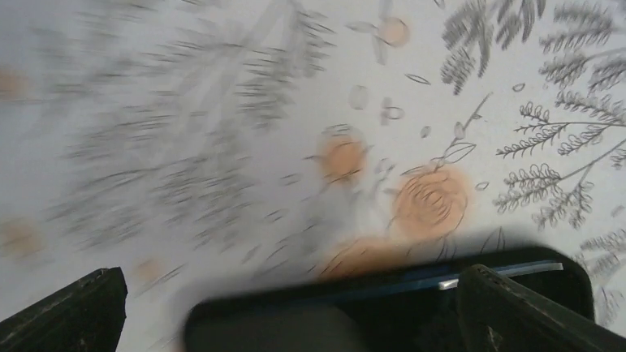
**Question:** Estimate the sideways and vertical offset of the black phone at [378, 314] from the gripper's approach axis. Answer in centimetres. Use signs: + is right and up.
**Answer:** (3.5, -3.9)

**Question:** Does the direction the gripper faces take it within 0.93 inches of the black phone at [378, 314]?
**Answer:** Nope

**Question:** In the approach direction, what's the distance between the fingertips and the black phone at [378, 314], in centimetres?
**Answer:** 2.6

